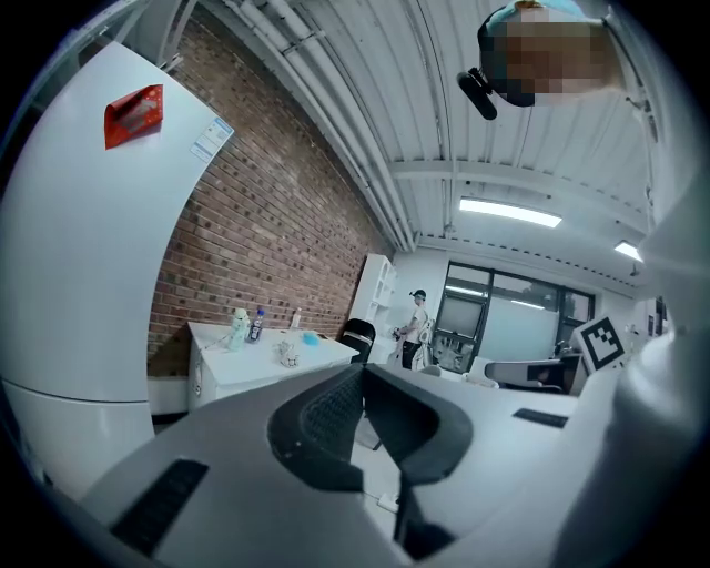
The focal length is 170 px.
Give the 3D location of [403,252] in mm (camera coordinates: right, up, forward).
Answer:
(987, 691, 3497)

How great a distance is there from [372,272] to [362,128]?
164.6cm

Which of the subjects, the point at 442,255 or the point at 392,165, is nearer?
the point at 392,165

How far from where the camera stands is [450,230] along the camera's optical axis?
2120mm

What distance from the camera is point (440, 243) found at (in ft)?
10.17

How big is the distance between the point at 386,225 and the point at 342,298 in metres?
1.46

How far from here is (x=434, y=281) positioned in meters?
3.12

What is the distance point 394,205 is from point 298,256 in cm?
143.4

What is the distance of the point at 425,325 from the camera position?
2.52m

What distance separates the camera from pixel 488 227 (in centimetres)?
225.9

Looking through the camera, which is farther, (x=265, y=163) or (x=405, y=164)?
(x=405, y=164)

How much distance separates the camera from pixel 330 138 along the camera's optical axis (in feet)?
4.23

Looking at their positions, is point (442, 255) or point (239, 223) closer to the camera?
point (239, 223)

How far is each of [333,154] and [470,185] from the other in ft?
5.37

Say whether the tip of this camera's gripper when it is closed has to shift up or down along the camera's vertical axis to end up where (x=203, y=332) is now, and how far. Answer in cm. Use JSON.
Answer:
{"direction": "down", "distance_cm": 21.0}

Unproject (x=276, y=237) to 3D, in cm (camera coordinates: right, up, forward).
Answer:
(-60.5, 35.1, 117.2)

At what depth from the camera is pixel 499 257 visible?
100.30 inches

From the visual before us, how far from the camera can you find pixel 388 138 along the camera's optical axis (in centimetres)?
146.1

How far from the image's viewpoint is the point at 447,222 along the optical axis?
251.9cm

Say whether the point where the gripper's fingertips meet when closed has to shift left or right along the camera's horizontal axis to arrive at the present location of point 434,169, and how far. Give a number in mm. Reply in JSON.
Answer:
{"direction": "right", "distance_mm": 810}

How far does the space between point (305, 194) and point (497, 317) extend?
3775 millimetres

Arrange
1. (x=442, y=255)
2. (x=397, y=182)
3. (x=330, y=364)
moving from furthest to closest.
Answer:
1. (x=442, y=255)
2. (x=397, y=182)
3. (x=330, y=364)

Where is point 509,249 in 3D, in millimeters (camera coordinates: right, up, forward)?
(2869, 669, 2490)

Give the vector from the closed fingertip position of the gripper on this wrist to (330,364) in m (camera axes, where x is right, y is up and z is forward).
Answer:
(-0.199, -0.511, 1.001)

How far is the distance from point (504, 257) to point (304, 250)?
336.7cm

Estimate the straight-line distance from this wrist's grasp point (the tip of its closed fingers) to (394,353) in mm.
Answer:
2725

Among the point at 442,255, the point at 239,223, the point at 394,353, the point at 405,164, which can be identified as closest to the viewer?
the point at 239,223
